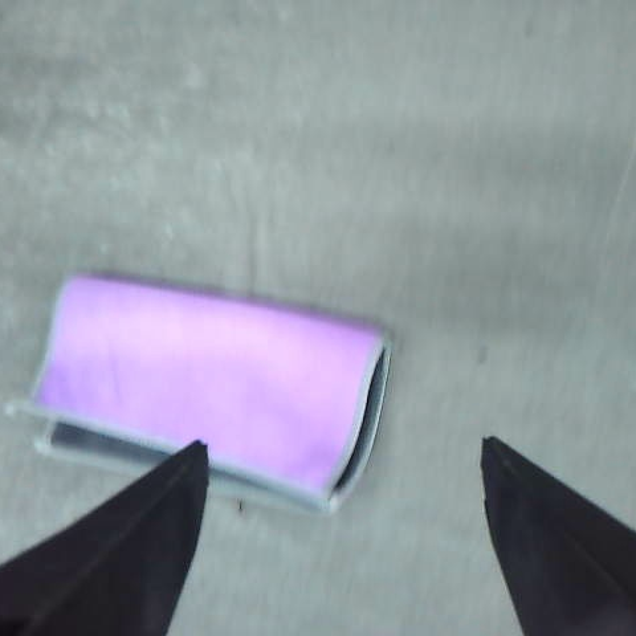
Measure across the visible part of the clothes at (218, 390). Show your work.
Actual size: about 23.8 cm
Opposite edges: (45, 352), (378, 426)
Size in pixels = sqrt((378 - 45)^2 + (426 - 352)^2) = 341 px
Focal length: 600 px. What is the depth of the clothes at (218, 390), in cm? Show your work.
Depth = focal length * actual size / size in pixels = 600 * 23.8 / 341 = 41.9 cm
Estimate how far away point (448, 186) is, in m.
0.414
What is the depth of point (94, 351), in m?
0.412
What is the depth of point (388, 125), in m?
0.432
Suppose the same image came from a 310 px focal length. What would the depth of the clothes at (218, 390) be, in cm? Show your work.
Depth = focal length * actual size / size in pixels = 310 * 23.8 / 341 = 21.6 cm
